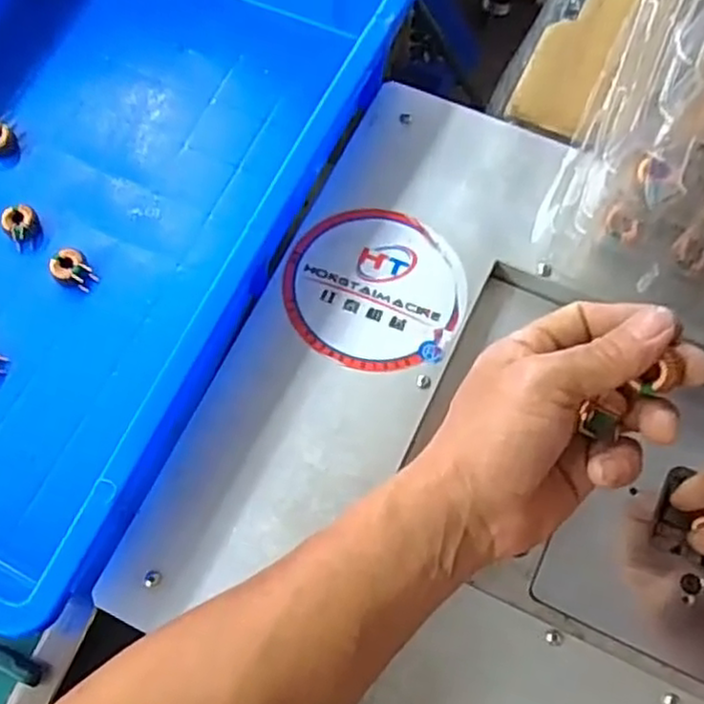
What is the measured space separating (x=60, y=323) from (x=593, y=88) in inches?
13.74

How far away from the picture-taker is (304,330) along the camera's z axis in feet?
1.24

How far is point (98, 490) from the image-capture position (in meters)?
0.29

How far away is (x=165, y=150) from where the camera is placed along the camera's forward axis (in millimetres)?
463

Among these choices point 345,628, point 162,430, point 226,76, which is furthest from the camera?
point 226,76

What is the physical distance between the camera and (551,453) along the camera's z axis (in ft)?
0.98

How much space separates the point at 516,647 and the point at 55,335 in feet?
0.98

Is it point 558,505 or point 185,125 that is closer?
point 558,505

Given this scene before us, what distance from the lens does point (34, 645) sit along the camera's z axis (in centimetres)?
32.7

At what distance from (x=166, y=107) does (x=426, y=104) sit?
0.17 m

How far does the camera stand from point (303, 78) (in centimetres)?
48.2

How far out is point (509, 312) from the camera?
1.362 ft

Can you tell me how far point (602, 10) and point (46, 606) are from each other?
475mm

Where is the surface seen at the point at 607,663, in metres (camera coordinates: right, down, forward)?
(0.112, 0.142, 0.323)

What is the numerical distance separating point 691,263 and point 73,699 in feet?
1.20

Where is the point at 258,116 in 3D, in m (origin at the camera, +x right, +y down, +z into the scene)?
(-0.065, -0.152, 0.473)

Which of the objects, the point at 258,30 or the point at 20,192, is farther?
the point at 258,30

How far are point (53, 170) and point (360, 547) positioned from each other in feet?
1.07

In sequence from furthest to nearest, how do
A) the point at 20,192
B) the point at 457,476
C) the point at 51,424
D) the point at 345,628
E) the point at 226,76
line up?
the point at 226,76, the point at 20,192, the point at 51,424, the point at 457,476, the point at 345,628

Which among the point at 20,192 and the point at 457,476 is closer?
the point at 457,476

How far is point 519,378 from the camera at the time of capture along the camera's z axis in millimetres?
301

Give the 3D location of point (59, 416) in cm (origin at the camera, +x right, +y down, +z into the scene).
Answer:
(-16.6, 3.7, 37.5)

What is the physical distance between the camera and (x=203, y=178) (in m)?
0.46
